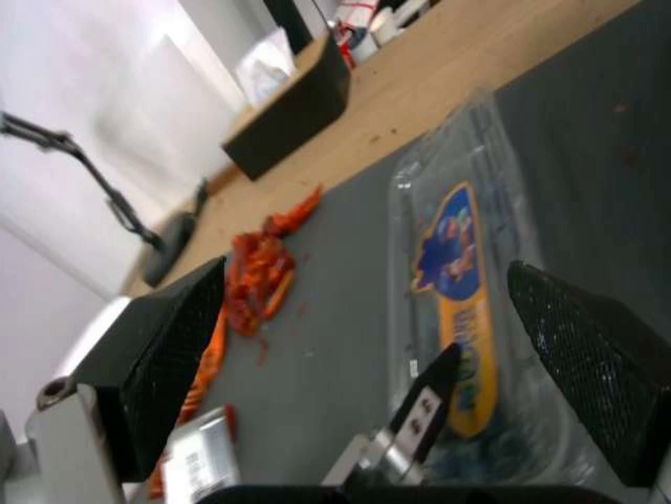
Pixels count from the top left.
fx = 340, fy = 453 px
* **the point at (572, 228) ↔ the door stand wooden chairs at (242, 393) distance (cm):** No door stand wooden chairs in this image
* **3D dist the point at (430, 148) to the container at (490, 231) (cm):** 12
